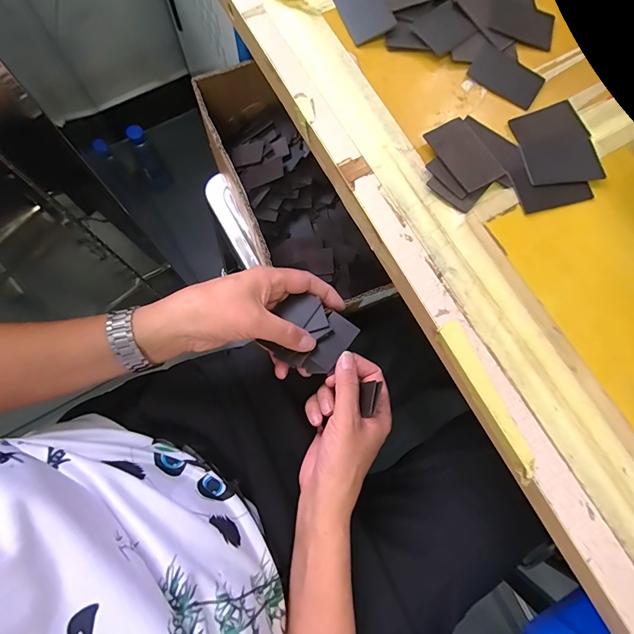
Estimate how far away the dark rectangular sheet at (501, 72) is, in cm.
29.9
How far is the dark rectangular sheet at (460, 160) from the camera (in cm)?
27.4
